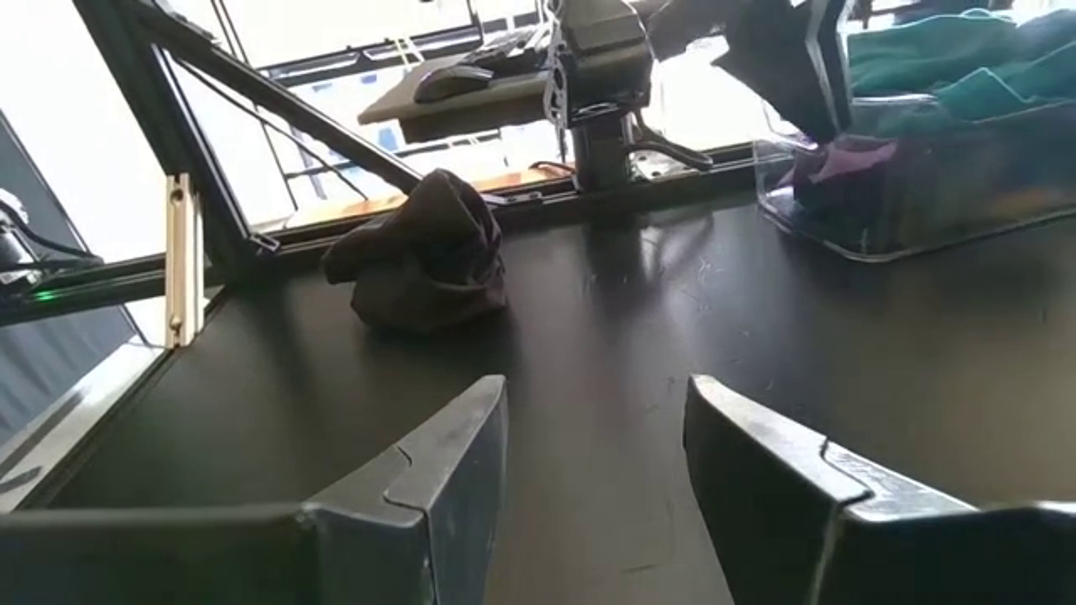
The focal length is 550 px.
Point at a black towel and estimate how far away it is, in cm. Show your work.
Location: (421, 257)
Edge pixels: (360, 318), (493, 221)
Size in the image = √((493 − 360)² + (318 − 221)²) = 165 px
Physical size ≈ 11.6 cm
Distance = focal length × physical size ÷ size in the image = 550 × 11.6 ÷ 165 = 38.7 cm
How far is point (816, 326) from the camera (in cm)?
31.2
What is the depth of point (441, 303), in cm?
36.1
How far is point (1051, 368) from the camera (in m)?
0.255
